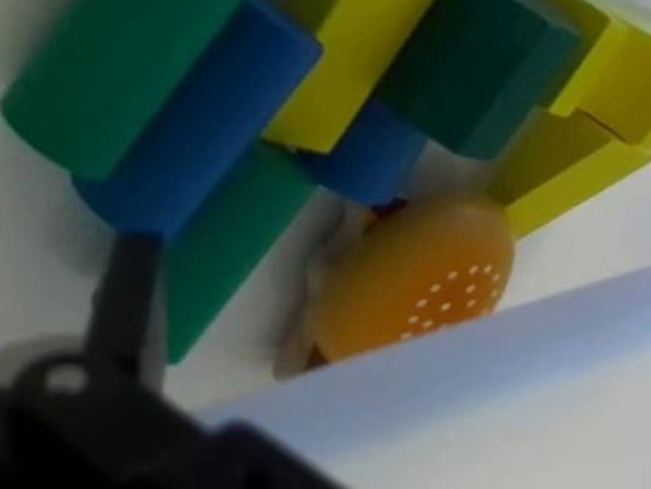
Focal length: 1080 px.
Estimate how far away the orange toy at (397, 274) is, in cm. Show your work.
Real size: about 6.6 cm
Opposite edges: (307, 303), (512, 239)
Apparent size = sqrt((512 - 307)^2 + (303 - 239)^2) = 215 px
Distance from the camera = focal length * real size / apparent size = 1080 * 6.6 / 215 = 33.2 cm
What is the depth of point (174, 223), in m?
0.245
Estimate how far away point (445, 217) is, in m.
0.316
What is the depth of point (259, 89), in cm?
23.7
